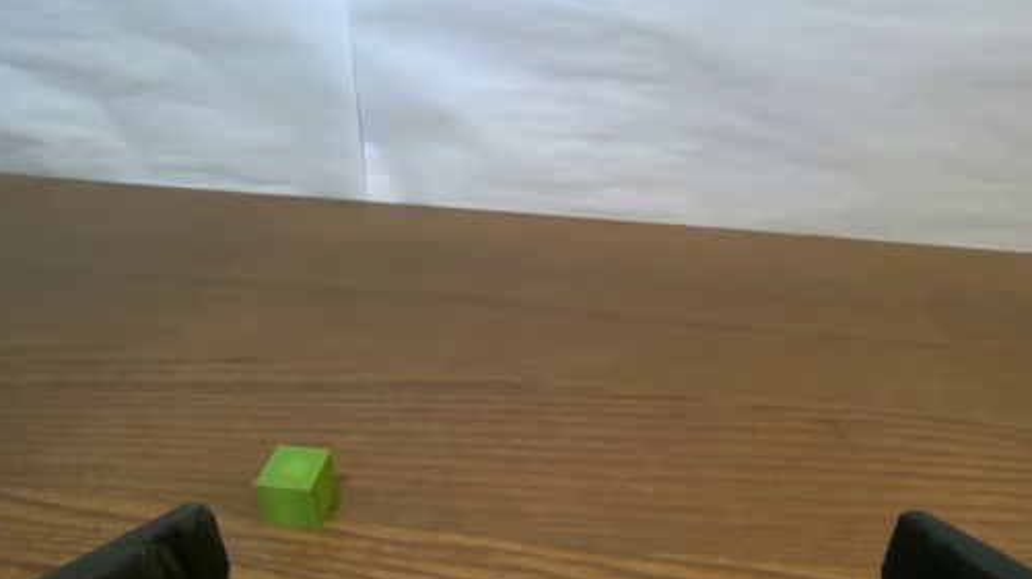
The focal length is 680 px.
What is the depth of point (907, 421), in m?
0.403
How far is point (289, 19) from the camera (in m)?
0.567
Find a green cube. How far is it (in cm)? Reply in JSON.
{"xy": [295, 483], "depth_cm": 30.2}
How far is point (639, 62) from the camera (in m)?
0.559
